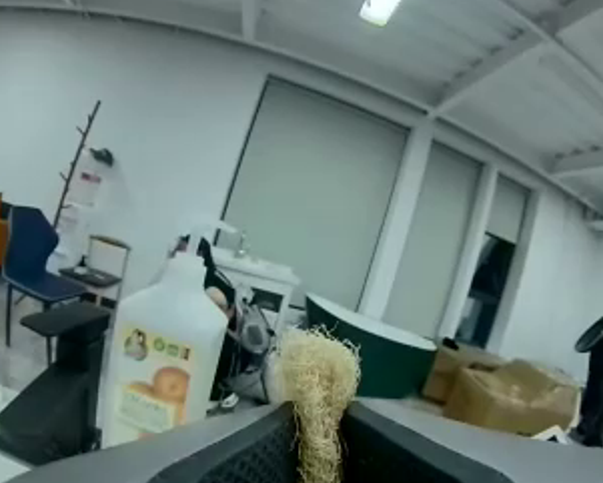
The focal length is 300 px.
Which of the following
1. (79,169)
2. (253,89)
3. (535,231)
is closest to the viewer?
(79,169)

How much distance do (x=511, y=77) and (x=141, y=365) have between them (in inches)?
121.32

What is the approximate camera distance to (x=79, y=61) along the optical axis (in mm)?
2434

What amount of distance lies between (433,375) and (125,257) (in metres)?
2.77

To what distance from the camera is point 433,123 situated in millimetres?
3043

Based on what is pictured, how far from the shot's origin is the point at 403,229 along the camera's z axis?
9.878 feet

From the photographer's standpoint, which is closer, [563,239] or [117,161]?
[117,161]

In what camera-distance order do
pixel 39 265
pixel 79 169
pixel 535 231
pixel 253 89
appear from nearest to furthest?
pixel 39 265 < pixel 79 169 < pixel 253 89 < pixel 535 231

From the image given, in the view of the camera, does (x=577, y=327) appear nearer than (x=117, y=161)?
No

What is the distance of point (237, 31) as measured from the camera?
249.4 cm

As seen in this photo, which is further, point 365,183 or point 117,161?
point 365,183

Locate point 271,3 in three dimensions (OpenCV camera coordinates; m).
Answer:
(-0.273, -2.024, 2.221)

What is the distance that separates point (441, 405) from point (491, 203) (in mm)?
2439

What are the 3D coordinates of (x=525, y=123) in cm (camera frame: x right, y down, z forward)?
(231.3, -126.3, 261.2)

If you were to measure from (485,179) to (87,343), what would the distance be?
12.627 ft

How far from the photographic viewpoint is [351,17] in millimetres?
2147

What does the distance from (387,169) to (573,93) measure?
1905 millimetres

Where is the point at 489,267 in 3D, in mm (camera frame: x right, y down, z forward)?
(2364, 313, 3424)

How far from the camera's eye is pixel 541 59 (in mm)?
1752

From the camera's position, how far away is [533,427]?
1606mm

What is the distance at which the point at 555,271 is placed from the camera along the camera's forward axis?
327.4 cm

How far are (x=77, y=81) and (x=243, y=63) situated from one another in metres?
1.66

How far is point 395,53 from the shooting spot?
2.43 metres
